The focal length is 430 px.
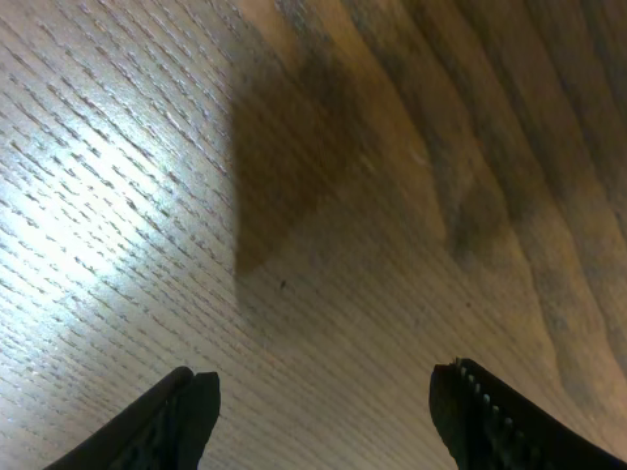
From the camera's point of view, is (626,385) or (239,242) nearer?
(239,242)

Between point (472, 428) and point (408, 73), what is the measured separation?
78 mm

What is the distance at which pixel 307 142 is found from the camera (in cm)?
10.2

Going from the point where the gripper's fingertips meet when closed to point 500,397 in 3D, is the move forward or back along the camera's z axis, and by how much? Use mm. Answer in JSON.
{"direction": "back", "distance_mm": 22}

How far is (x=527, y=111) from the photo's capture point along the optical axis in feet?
0.343

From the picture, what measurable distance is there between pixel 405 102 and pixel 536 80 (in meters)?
0.033

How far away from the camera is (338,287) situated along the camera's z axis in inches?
4.75

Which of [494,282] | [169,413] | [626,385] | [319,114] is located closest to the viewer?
[169,413]

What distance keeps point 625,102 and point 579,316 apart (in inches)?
2.64

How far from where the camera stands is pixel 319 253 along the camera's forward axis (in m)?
0.115

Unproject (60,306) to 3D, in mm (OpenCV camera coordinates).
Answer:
(-68, 19, 114)

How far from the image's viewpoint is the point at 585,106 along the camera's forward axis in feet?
0.346

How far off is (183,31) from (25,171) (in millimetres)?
49

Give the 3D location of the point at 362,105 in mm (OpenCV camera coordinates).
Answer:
(12, -31, 100)

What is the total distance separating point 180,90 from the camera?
0.095 metres

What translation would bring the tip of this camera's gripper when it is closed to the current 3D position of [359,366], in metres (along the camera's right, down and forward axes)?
(0.014, 0.008, 0.039)

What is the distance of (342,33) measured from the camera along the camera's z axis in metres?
0.093

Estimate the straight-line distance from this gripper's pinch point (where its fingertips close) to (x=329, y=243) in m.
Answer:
0.037

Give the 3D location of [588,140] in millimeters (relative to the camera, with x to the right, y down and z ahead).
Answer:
(72, -25, 110)

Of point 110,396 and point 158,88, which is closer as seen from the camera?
point 158,88

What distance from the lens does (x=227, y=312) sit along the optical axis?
0.395 ft

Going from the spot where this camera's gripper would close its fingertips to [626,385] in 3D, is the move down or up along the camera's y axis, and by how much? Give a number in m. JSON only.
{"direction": "down", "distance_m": 0.021}

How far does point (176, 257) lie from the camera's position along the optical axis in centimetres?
11.2

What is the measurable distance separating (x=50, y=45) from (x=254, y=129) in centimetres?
4.5

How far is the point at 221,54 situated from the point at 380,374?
104 millimetres

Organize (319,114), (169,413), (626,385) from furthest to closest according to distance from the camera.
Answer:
(626,385), (319,114), (169,413)

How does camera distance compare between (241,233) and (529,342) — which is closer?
(241,233)
